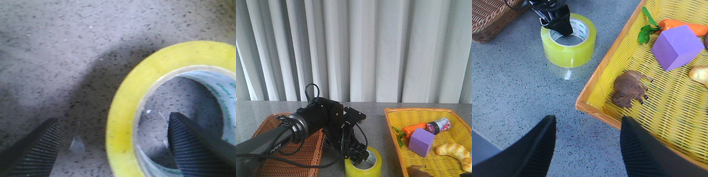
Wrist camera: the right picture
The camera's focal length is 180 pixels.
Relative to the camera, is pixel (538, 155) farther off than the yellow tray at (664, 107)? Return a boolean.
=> false
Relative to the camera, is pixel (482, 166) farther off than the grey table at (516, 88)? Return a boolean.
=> false
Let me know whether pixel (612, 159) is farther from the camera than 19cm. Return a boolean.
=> true
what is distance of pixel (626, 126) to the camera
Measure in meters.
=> Looks like 0.103m.
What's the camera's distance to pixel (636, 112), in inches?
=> I'd say 12.6in.
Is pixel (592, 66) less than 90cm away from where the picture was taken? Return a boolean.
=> true
